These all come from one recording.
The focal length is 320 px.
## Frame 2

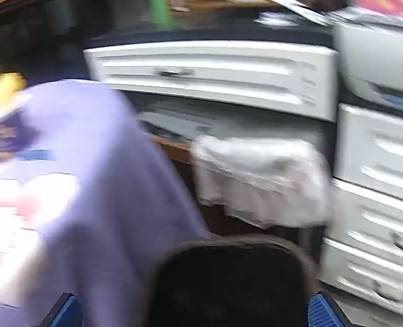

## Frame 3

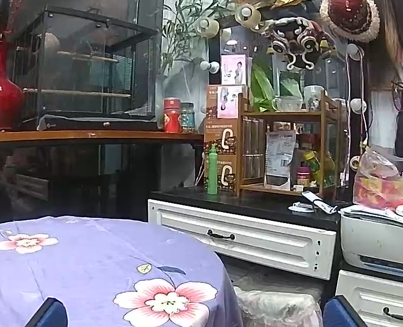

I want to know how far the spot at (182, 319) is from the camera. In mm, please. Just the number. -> 396
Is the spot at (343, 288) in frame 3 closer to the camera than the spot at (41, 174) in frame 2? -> no
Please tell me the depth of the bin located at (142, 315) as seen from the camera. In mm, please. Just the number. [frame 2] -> 328
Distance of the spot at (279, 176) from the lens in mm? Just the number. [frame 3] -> 1185
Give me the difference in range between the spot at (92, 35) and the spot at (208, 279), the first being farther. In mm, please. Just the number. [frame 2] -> 1050
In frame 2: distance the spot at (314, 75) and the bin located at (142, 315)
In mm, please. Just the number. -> 511
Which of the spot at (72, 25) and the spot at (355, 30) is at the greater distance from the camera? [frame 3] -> spot at (72, 25)
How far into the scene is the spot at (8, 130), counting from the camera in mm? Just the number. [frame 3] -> 1123
